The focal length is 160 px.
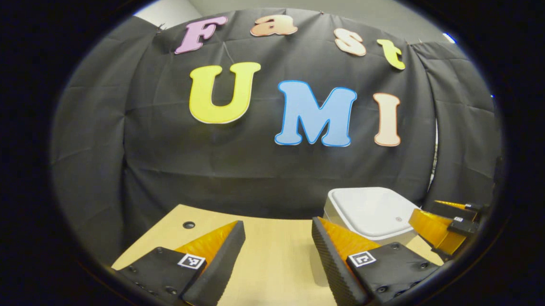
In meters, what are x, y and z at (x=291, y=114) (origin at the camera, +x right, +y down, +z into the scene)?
(0.084, -0.196, 0.657)

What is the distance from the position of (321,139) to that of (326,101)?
0.210 meters

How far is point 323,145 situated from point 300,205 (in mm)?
363

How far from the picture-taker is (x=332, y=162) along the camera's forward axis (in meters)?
0.703

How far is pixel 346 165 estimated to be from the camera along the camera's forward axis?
707 mm

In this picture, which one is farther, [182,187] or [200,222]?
[182,187]

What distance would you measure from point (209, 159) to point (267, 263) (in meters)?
0.564

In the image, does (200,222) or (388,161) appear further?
(388,161)

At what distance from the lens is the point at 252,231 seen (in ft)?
1.845

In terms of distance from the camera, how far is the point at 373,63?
61.8 cm

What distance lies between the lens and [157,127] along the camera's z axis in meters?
0.646

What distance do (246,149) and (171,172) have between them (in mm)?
449

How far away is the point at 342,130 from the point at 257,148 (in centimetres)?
42.0

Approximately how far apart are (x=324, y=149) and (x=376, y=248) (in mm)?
661

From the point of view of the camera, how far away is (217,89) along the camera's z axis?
637mm

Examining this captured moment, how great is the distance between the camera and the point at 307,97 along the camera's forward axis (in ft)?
2.126

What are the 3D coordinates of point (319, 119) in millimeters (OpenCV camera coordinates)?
(216, -178, 664)

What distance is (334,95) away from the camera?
0.649 meters

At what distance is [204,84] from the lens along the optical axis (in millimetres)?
627

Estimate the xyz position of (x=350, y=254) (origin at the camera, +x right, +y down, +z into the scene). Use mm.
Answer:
(51, 76, 69)
